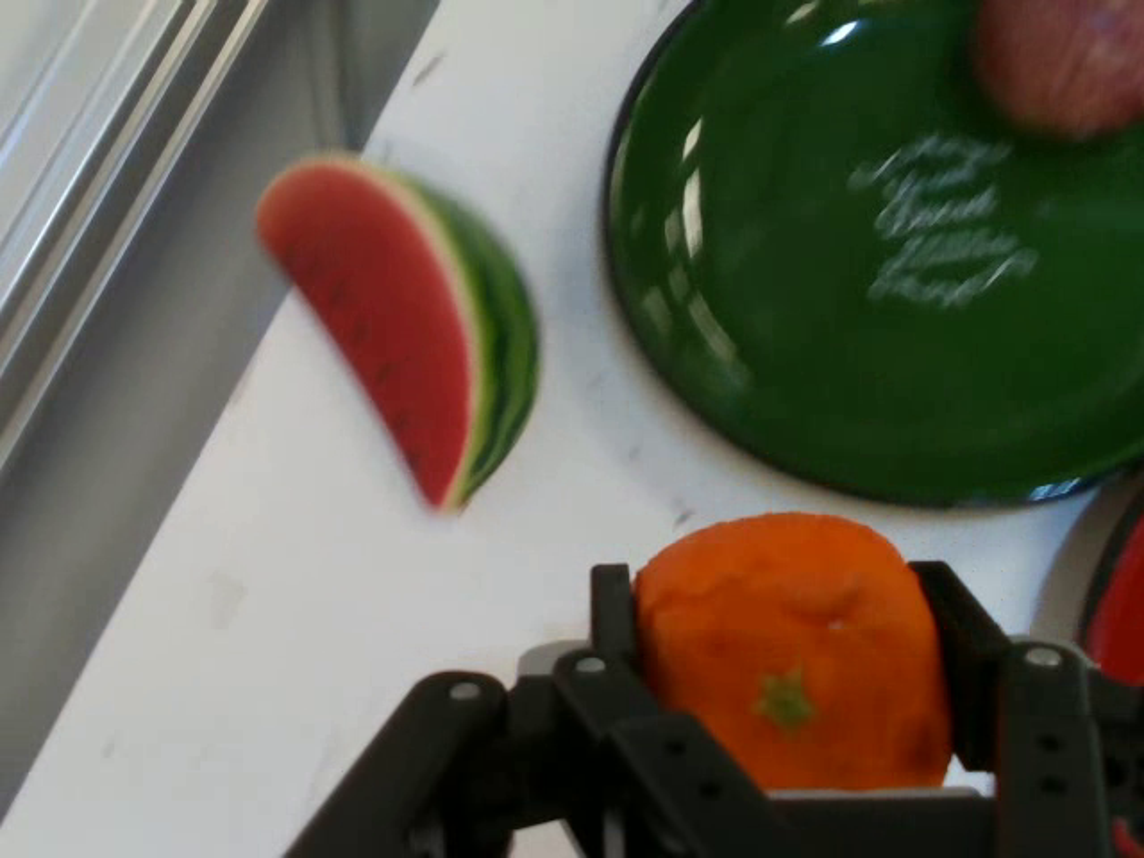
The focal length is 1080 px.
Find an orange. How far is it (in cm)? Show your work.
Position in the image: (789, 653)
Endpoints: (646, 670), (938, 642)
Apparent size = √((938 - 646)² + (670 - 642)²) = 293 px
True size ≈ 4.2 cm
Depth = focal length × true size / apparent size = 1080 × 4.2 / 293 = 15.5 cm
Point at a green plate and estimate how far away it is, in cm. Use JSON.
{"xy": [841, 340], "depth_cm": 38.6}
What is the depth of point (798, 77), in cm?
41.2
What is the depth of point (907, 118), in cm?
40.0
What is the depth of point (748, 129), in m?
0.412
